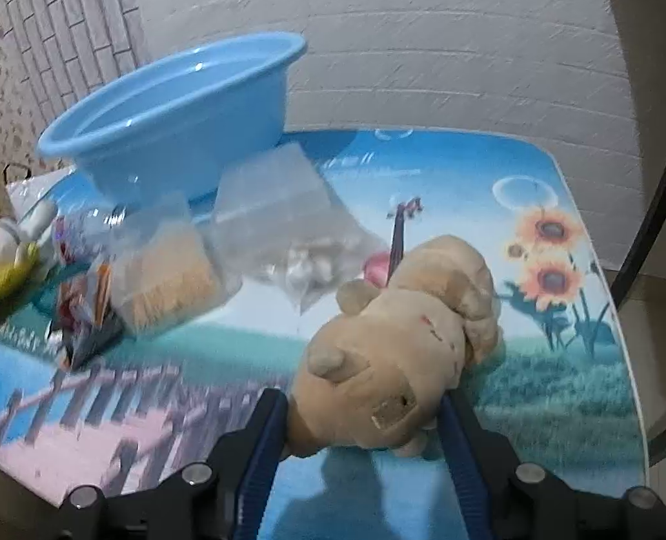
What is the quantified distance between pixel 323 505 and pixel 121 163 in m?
0.245

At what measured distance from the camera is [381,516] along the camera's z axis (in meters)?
0.124

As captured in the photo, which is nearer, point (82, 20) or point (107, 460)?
point (107, 460)

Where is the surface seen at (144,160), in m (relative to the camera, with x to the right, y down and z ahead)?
(-0.131, -0.077, 0.245)

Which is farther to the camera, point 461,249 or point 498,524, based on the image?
point 461,249

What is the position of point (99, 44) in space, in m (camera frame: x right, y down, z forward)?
(-0.583, -0.562, 0.733)

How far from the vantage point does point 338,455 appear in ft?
0.474

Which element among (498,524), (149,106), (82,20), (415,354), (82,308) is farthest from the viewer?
(82,20)

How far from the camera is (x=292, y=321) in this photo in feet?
0.650

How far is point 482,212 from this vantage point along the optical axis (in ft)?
0.795

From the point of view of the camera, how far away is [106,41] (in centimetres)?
72.6

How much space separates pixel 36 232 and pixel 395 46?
599mm

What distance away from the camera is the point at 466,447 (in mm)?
82

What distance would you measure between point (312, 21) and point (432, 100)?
0.854 ft

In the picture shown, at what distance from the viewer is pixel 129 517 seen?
0.063 m

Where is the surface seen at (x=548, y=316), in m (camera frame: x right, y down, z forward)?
(0.108, 0.022, 0.176)

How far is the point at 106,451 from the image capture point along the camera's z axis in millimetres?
156

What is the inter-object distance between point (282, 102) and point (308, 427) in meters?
0.274

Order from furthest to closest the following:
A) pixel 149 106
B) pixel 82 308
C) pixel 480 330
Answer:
pixel 149 106 > pixel 82 308 > pixel 480 330

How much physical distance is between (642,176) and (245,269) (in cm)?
75.8

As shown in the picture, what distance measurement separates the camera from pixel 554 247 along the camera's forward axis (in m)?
0.212

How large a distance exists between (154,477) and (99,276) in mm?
120

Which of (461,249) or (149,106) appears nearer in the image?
(461,249)
